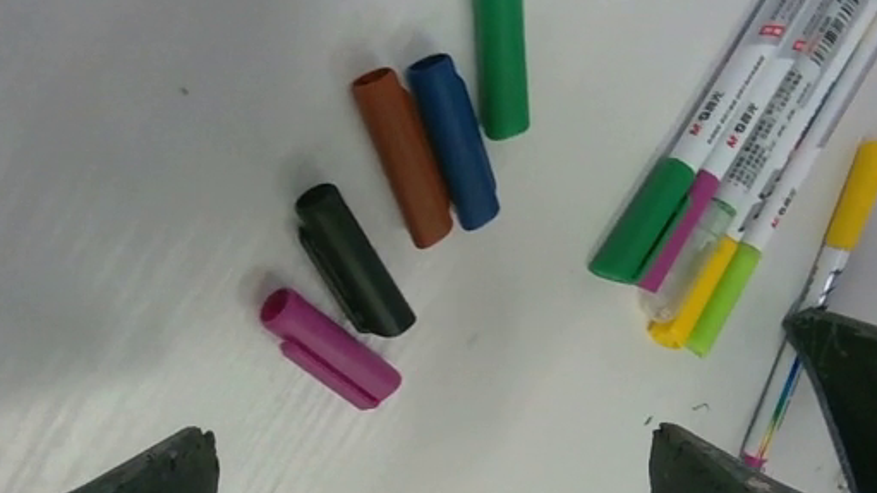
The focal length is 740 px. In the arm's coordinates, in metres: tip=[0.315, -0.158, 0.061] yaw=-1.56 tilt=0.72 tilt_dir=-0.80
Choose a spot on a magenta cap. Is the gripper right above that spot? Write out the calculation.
Magenta cap: at (325, 351)
Spot straight below the gripper: (339, 364)
Gap right in the picture ≈ -0.003 m
Gap up in the picture ≈ 0.005 m
Picture right, in the arm's axes = (cos(yaw), sin(yaw)) = (cos(-1.56), sin(-1.56)) = (0.011, -1.000)
Picture up, in the arm's axes = (-sin(yaw), cos(yaw)) = (1.000, 0.011)
Move = gap right * picture right + gap up * picture up = -0.003 * (0.011, -1.000) + 0.005 * (1.000, 0.011) = (0.005, 0.003) m
Target = tip + move = (0.315, -0.158) + (0.005, 0.003) = (0.320, -0.155) m
Distance to move = sqrt(0.005^2 + 0.003^2) = 0.006 m
Lined up (within 0.02 m)? 0.006 < 0.02, so yes
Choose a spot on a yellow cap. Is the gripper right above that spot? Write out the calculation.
Yellow cap: at (876, 155)
Spot straight below the gripper: (339, 364)
Gap right in the picture ≈ 0.229 m
Gap up in the picture ≈ 0.030 m
Picture right, in the arm's axes = (cos(yaw), sin(yaw)) = (cos(-1.56), sin(-1.56)) = (0.011, -1.000)
Picture up, in the arm's axes = (-sin(yaw), cos(yaw)) = (1.000, 0.011)
Move = gap right * picture right + gap up * picture up = 0.229 * (0.011, -1.000) + 0.030 * (1.000, 0.011) = (0.033, -0.229) m
Target = tip + move = (0.315, -0.158) + (0.033, -0.229) = (0.348, -0.387) m
Distance to move = sqrt(0.033^2 + (-0.229)^2) = 0.231 m
Lined up (within 0.02 m)? 0.231 >= 0.02, so no
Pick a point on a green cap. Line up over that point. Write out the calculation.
Green cap: at (745, 258)
Spot straight below the gripper: (339, 364)
Gap right in the picture ≈ 0.152 m
Gap up in the picture ≈ 0.002 m
Picture right, in the arm's axes = (cos(yaw), sin(yaw)) = (cos(-1.56), sin(-1.56)) = (0.011, -1.000)
Picture up, in the arm's axes = (-sin(yaw), cos(yaw)) = (1.000, 0.011)
Move = gap right * picture right + gap up * picture up = 0.152 * (0.011, -1.000) + 0.002 * (1.000, 0.011) = (0.004, -0.152) m
Target = tip + move = (0.315, -0.158) + (0.004, -0.152) = (0.319, -0.310) m
Distance to move = sqrt(0.004^2 + (-0.152)^2) = 0.152 m
Lined up already (within 0.02 m)? 0.152 >= 0.02, so no
